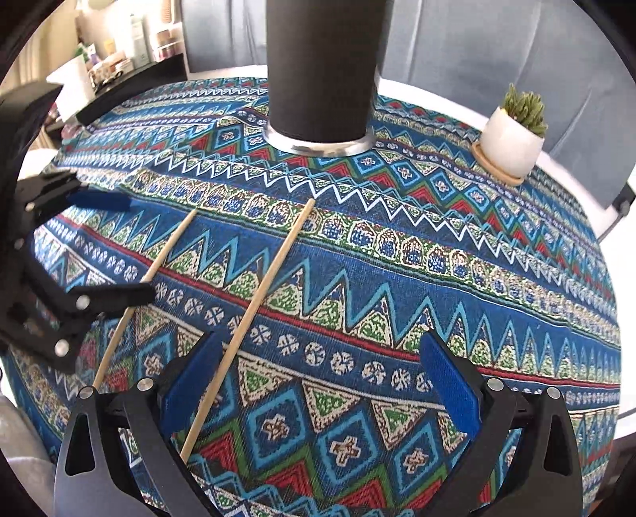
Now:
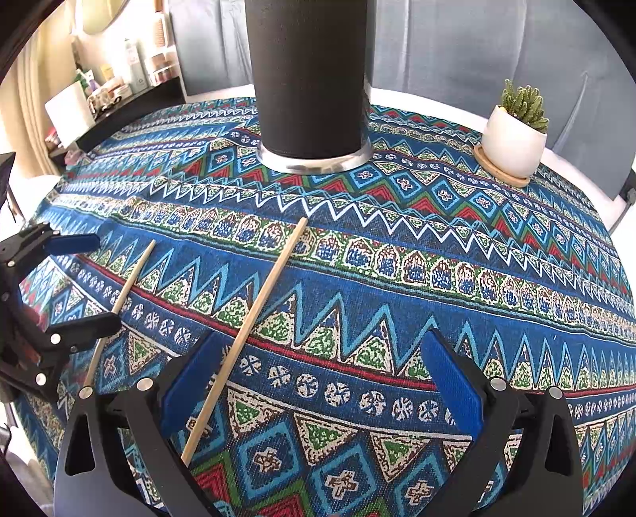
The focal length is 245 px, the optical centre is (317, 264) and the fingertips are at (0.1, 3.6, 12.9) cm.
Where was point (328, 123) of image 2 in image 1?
[337, 109]
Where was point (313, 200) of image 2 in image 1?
[319, 183]
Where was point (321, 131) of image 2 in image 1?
[329, 117]
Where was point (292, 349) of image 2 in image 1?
[300, 319]
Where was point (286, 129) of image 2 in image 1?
[295, 113]
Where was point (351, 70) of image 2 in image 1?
[363, 61]
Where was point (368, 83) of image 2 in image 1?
[378, 74]
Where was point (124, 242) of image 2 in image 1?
[128, 214]
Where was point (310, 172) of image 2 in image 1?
[315, 155]
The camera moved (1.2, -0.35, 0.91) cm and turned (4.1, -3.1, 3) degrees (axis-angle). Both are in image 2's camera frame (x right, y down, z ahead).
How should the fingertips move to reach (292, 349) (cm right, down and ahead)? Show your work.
Match in image 1: (300, 319)
Lens distortion: small
Corrected for the turn = (300, 319) rotated by (-4.1, 3.1, -3) degrees = (316, 338)
Shift in x = 316 - 292 = 24 px
Pixels from centre = 316 - 317 = -1 px
Depth = (focal length * move right - pixels from centre * move ahead) / shift = (245 * 1.2 - (-1) * 0.91) / 24 = (294 - (-0.91)) / 24 = 294.91 / 24 = 12.3 cm
Right of the camera: about -1.3 cm
Down from the camera: about 4.5 cm
From the fingertips = (right, down, depth) - fingertips = (-1.3, 4.5, 12.3) - (0.1, 3.6, 12.9) = (-1.4, 0.9, -0.6) cm
Between the fingers? yes
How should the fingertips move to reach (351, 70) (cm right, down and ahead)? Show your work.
Match in image 1: (363, 61)
Lens distortion: too large to triangulate
Depth: about 13.8 cm
Right of the camera: about 2.5 cm
Down from the camera: about -14.3 cm
From the fingertips = (right, down, depth) - fingertips = (2.5, -14.3, 13.8) - (0.1, 3.6, 12.9) = (2.4, -17.9, 0.9) cm
Between the fingers? no
